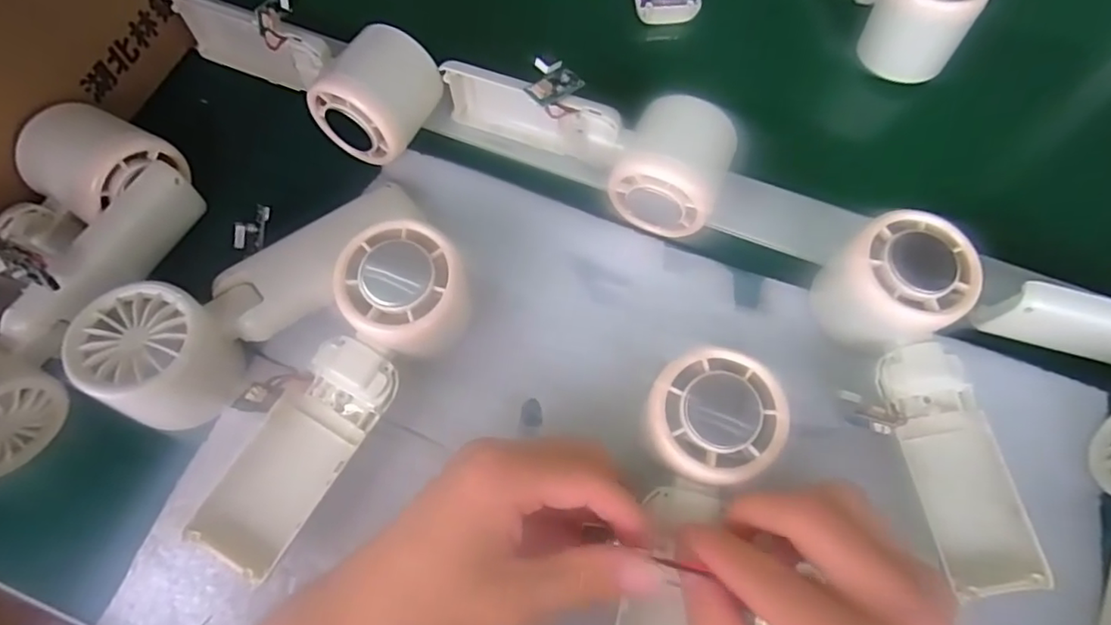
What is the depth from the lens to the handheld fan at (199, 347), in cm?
28.8
